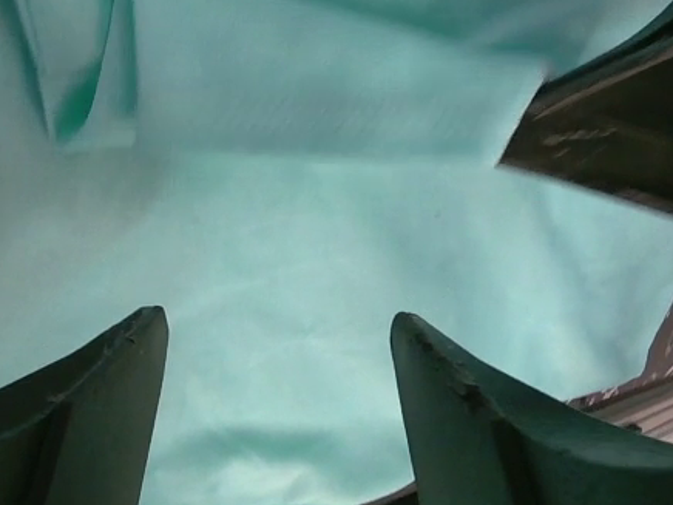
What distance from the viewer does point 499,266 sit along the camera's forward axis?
0.343 meters

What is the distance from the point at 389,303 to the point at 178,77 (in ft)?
0.540

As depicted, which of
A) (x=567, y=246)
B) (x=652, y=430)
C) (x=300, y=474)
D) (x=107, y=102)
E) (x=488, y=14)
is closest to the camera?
(x=107, y=102)

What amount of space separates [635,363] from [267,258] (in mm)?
445

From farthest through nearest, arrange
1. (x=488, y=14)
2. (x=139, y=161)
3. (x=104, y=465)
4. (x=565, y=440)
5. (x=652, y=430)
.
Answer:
(x=652, y=430), (x=488, y=14), (x=139, y=161), (x=104, y=465), (x=565, y=440)

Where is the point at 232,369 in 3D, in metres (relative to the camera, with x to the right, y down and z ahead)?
(-0.043, 0.048, 0.246)

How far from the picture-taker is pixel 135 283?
20.1 centimetres

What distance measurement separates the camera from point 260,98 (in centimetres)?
17.8

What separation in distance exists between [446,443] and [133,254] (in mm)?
129

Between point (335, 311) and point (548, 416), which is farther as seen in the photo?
point (335, 311)

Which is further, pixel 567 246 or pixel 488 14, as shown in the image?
pixel 567 246

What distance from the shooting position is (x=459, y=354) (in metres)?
0.113

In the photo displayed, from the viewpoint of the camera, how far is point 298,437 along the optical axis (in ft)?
0.965

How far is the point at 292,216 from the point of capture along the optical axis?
230mm

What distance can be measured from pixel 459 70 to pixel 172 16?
0.309ft

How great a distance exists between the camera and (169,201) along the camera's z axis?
0.195 m

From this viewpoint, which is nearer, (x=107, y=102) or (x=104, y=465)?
(x=104, y=465)

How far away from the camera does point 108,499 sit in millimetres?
101

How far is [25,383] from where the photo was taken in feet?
0.291

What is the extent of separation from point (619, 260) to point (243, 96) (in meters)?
0.358

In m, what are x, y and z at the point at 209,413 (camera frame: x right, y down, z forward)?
(-0.053, 0.067, 0.247)

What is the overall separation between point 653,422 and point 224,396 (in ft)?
2.111

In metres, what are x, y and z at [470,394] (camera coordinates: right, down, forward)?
(0.020, 0.022, 0.093)
